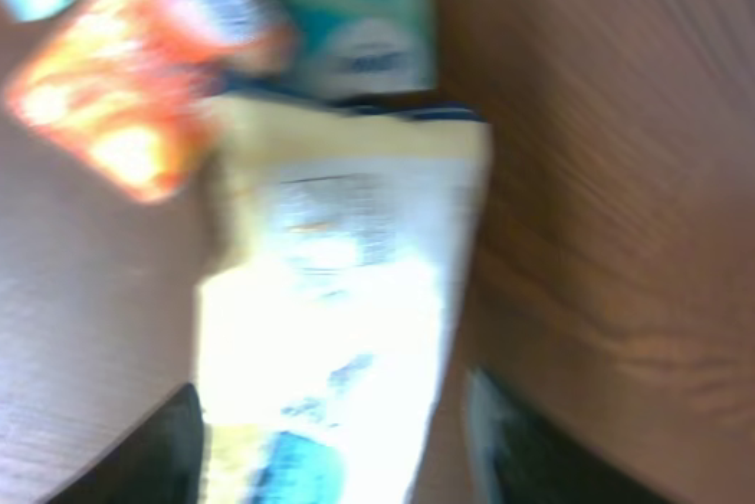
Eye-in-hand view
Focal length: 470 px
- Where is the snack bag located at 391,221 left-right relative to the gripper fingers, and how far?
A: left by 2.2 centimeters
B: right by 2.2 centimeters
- B
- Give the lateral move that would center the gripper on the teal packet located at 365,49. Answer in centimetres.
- right by 1.5 centimeters
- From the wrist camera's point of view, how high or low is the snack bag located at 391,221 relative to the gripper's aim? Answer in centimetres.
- up by 1.6 centimeters
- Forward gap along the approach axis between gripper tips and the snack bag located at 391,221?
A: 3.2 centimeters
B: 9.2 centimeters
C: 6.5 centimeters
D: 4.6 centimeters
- C
